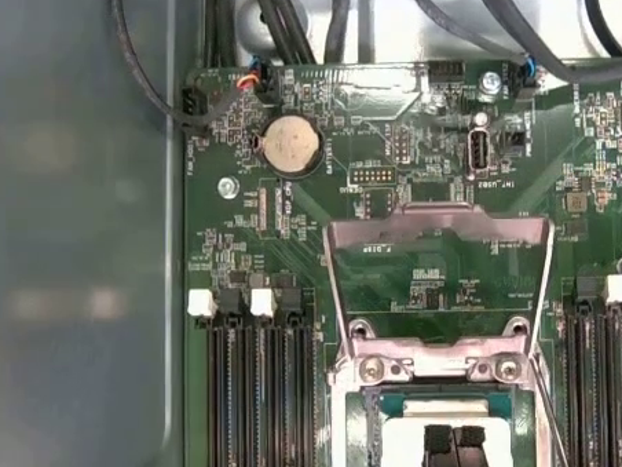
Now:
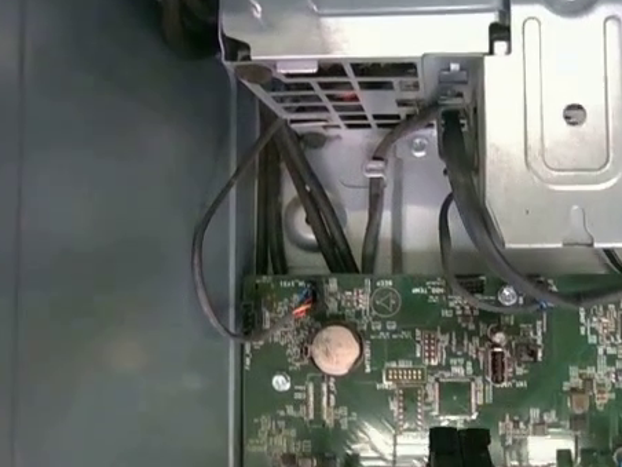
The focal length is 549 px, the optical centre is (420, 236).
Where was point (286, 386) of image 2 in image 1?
[235, 192]
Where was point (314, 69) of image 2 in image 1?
out of view
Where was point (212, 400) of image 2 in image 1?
[141, 184]
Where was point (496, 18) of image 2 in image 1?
out of view
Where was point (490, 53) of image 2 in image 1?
out of view
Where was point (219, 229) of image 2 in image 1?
out of view
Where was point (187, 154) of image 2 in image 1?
out of view
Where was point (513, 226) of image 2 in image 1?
out of view
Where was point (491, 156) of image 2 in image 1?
out of view
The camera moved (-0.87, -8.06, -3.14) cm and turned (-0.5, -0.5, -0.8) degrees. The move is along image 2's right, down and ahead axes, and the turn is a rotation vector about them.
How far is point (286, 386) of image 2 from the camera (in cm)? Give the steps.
Same point in image 1: (235, 192)
Lens distortion: small
With the camera's turn undone = (235, 192) rotated by (0.5, 0.5, 0.8) degrees = (241, 185)
Parallax in y = 185 - 386 = -201 px
Pixels from centre = 185 - 236 = -51 px
Depth = (focal length · move down - pixels from centre · move ahead) / parallax = (549 · (-8.06) - (-51) · (-3.14)) / (-201) = (-4424.94 - 160.14) / (-201) = -4585.08 / (-201) = 22.8 cm
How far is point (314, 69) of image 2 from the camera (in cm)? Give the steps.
Same point in image 1: out of view, so can't triangulate
Depth ≈ 15.6 cm
